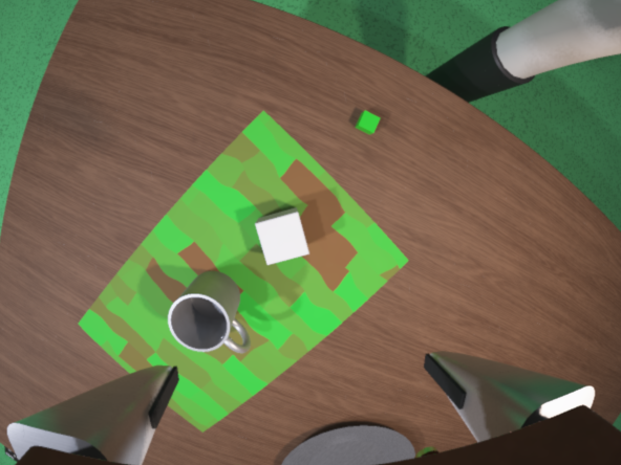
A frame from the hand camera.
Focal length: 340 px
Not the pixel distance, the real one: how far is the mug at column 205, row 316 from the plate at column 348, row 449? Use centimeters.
34.0cm
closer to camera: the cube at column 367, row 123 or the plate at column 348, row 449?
the cube
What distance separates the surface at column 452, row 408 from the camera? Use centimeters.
51.0cm
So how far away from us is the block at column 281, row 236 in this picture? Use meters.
0.386m
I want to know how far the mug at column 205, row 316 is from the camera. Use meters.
0.444m
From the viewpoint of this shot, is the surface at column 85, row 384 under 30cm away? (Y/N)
N
